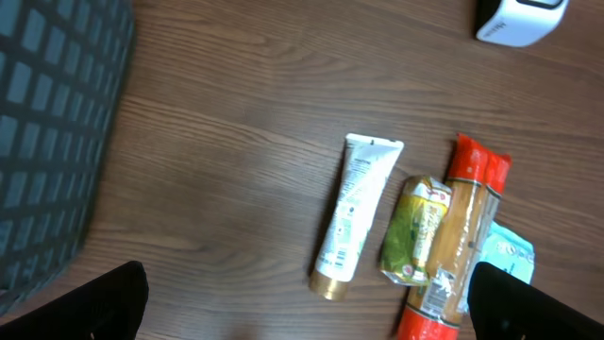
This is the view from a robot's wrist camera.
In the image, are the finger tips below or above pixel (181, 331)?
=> Above
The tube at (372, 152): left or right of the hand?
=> Right
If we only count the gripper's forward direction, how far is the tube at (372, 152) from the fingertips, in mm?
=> 288 millimeters
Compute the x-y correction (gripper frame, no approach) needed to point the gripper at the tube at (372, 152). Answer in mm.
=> Right: 88 millimeters, down: 78 millimeters
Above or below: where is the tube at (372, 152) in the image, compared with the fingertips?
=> Above
